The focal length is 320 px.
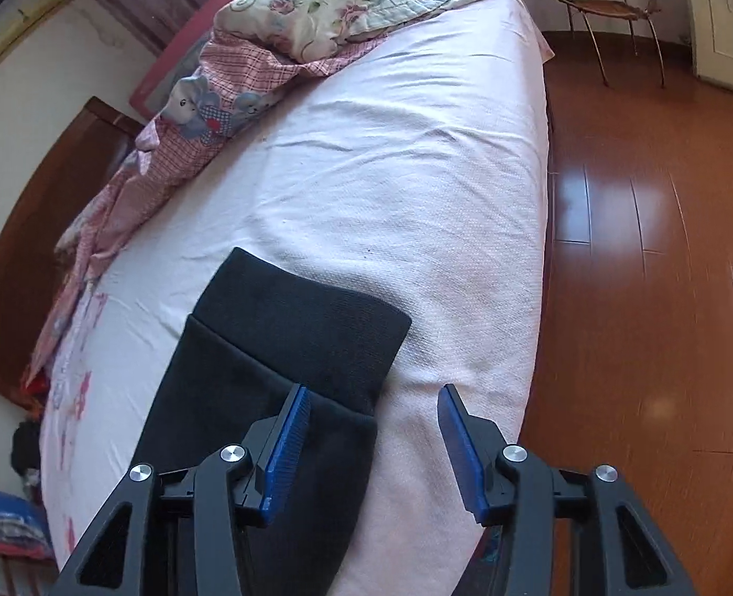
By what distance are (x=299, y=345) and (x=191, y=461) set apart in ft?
0.33

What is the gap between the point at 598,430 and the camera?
418 mm

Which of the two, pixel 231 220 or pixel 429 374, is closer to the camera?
pixel 429 374

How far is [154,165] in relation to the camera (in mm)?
455

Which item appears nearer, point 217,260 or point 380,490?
point 380,490

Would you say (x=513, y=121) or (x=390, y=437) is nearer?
(x=390, y=437)

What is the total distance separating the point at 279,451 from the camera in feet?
0.27

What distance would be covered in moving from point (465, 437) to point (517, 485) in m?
0.02

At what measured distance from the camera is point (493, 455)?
0.07 m

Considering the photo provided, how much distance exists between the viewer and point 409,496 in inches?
5.01

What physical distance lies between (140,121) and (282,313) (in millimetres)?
2140

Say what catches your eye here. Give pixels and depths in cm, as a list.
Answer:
- pants (280, 360): 14.9 cm

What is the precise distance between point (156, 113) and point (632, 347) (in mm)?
2216

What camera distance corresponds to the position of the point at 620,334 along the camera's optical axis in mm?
465

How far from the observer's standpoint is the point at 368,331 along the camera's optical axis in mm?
145

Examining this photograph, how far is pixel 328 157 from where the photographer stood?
256 millimetres

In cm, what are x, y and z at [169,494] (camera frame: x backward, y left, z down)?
(-6.0, 5.1, 5.0)

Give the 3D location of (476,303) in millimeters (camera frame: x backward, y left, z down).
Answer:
(-163, -58, 2)
